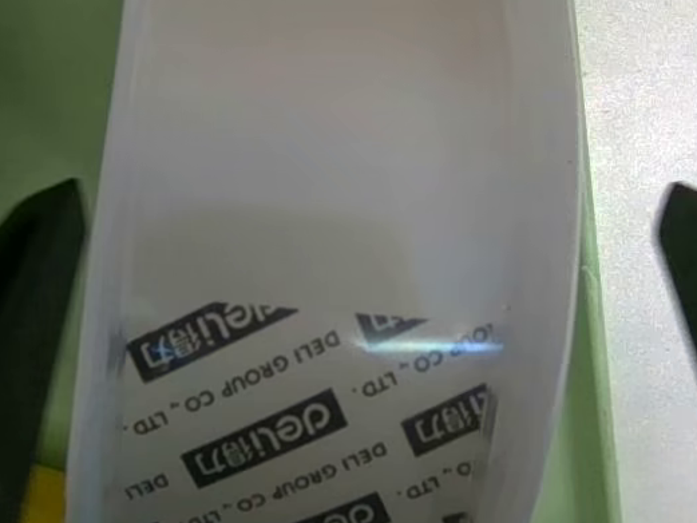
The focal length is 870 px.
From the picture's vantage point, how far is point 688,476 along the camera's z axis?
213mm

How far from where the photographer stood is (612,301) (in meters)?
0.19

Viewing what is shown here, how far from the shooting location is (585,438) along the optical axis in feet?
0.66

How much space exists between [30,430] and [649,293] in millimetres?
136

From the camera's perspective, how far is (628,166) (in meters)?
0.17

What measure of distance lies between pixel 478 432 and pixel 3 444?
4.6 cm

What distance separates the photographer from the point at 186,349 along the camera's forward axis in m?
0.07

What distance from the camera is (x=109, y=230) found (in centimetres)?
6.9

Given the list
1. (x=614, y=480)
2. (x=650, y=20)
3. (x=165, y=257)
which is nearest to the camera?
(x=165, y=257)

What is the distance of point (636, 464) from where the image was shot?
8.26 inches

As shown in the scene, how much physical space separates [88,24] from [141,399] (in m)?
0.10

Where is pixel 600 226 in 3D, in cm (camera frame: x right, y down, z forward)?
(5.0, -0.7, 17.8)

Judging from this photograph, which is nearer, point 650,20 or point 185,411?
point 185,411

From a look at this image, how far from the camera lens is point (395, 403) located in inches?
2.94

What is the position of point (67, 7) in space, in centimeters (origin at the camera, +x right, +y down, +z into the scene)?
(-4.8, -4.4, 14.6)

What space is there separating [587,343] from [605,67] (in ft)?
0.19

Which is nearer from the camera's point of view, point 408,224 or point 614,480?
point 408,224
